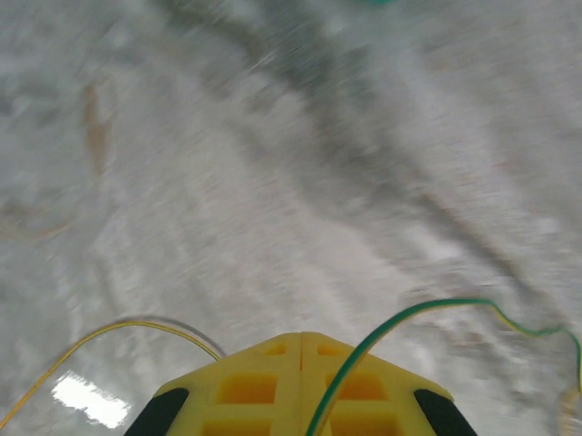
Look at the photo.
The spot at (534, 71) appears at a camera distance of 0.227 m.
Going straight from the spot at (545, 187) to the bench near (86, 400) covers 0.280 m.
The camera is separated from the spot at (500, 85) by 0.221 m.
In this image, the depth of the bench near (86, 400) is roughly 0.162 m.
